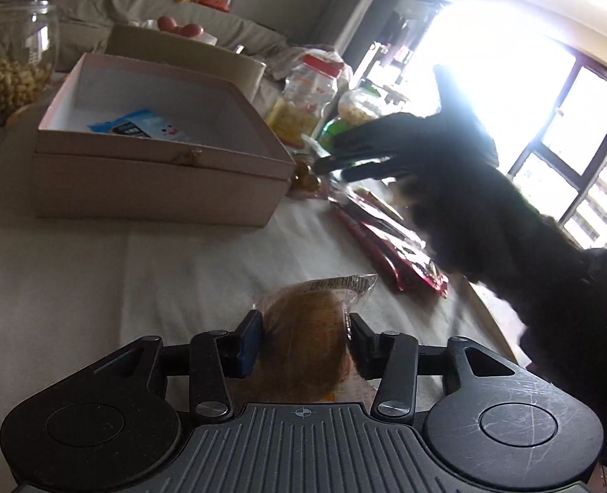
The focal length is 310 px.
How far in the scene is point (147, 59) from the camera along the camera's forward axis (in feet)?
1.000

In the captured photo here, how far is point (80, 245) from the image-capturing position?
0.162 m

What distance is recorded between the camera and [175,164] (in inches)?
7.48

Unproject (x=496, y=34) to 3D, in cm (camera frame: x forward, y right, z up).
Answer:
(203.8, 190.7, 208.9)

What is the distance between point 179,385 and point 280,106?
430 millimetres

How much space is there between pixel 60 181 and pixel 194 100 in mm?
228

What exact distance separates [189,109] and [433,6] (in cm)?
326.7

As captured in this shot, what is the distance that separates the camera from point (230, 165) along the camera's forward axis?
21.4 cm

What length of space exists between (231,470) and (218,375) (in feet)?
0.112

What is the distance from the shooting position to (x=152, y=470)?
40mm

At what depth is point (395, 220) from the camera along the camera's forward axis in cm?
40.0

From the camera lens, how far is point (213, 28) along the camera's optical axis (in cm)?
156.5

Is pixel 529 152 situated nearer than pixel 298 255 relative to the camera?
No

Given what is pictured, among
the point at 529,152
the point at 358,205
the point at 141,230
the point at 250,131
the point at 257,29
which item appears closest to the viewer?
the point at 141,230

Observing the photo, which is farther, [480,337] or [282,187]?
[480,337]

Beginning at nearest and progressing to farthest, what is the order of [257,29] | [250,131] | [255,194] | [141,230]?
[141,230], [255,194], [250,131], [257,29]

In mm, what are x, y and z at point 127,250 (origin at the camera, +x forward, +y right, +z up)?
(180, -116, -3)

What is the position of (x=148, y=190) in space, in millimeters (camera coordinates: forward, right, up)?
(192, -108, 39)

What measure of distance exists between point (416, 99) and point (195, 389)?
359.6cm

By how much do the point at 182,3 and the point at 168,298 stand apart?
2070mm

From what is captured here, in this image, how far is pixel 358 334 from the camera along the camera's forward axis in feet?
0.389

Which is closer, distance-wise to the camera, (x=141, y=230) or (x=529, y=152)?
(x=141, y=230)

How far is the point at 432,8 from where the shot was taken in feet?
7.198
